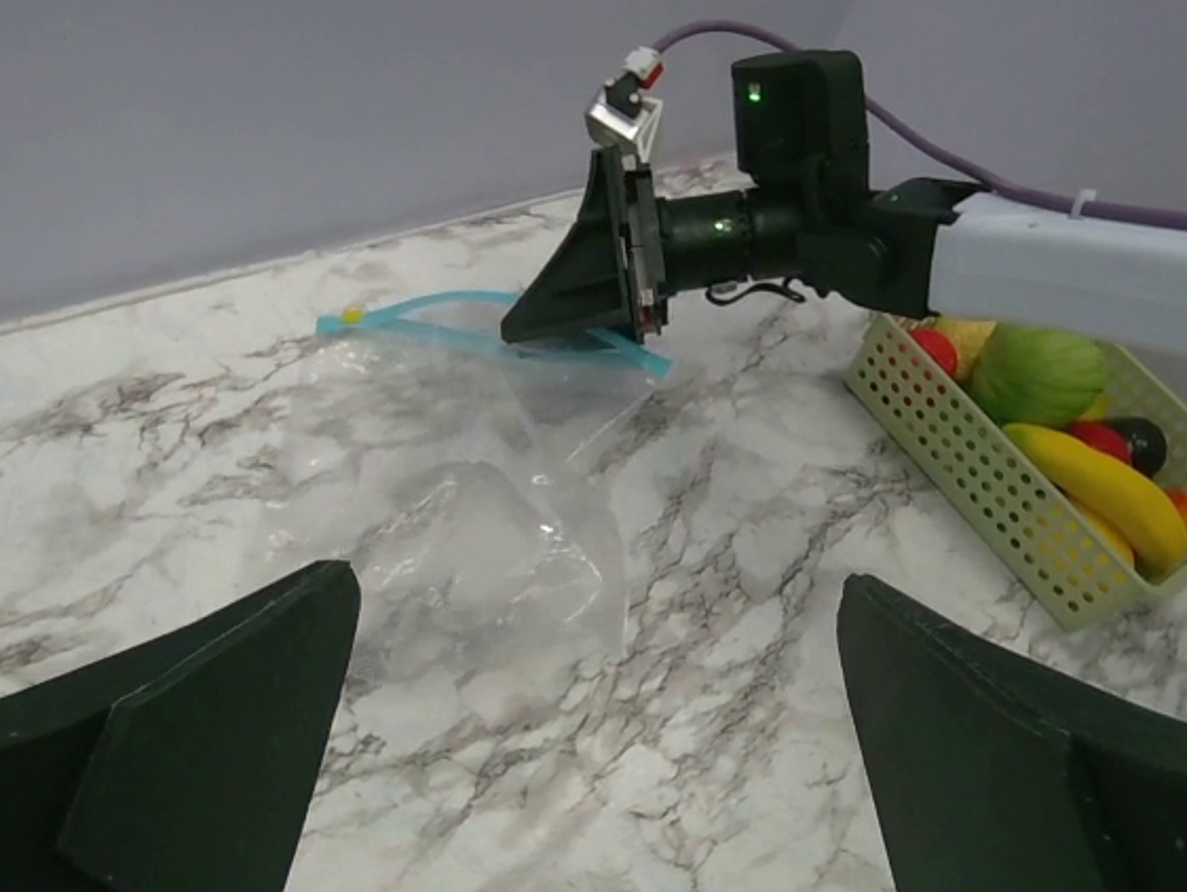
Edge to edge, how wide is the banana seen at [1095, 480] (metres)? 0.037m
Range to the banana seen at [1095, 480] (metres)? 0.580m
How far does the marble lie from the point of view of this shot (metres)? 0.453m
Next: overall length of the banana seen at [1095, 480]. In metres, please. 0.127m
